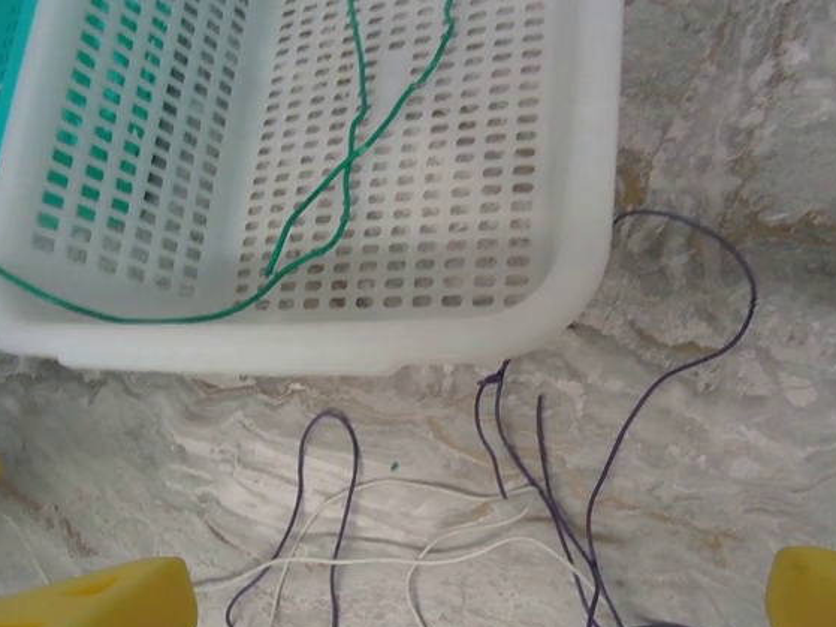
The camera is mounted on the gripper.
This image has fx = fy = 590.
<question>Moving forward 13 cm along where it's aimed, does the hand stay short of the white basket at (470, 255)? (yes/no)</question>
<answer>Yes.</answer>
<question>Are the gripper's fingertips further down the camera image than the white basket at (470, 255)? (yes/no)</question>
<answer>Yes.</answer>
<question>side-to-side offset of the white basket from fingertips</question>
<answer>Left: 0.2 cm.</answer>
